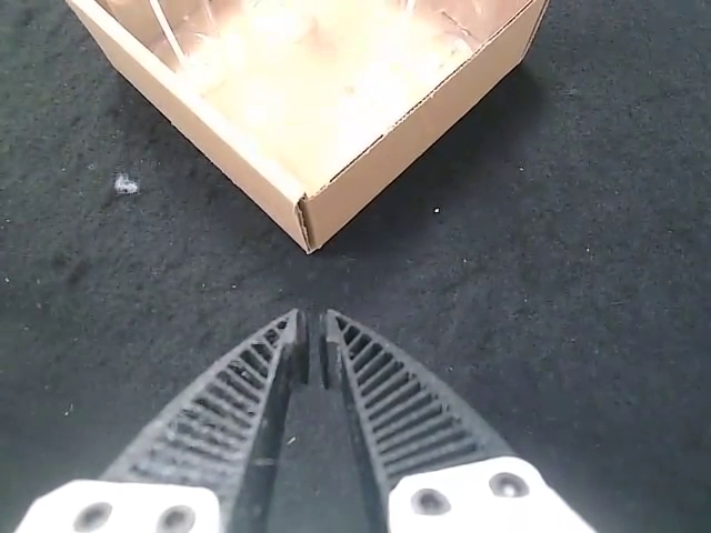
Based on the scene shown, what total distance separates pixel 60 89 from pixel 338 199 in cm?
17.4

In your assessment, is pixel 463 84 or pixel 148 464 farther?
pixel 463 84

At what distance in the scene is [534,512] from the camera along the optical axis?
0.074 m

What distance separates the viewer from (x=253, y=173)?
0.627ft

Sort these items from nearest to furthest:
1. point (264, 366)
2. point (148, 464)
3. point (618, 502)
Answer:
point (148, 464), point (264, 366), point (618, 502)

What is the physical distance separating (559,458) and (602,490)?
1.8 cm

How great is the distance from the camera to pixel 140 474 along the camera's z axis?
0.083 m

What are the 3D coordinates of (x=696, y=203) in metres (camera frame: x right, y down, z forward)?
(0.157, -0.026, 0.228)

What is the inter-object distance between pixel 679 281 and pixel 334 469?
164 mm

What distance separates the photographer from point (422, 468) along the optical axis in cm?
8.6

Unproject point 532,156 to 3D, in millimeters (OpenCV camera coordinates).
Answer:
(88, -50, 241)

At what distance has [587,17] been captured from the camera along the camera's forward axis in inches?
10.60

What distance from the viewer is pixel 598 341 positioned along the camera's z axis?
0.208 meters

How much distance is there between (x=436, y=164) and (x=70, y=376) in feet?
0.611

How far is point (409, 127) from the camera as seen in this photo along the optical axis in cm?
20.1

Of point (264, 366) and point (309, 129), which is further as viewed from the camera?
point (309, 129)

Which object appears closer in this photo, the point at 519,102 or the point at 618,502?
the point at 618,502

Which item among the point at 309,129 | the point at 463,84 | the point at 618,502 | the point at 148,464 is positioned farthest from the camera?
the point at 309,129

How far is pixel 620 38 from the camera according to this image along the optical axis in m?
0.263

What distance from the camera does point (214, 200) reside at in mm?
238

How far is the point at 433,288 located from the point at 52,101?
21.8cm

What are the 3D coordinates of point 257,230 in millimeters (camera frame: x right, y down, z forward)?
(-42, -14, 232)

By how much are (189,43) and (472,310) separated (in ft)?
0.659
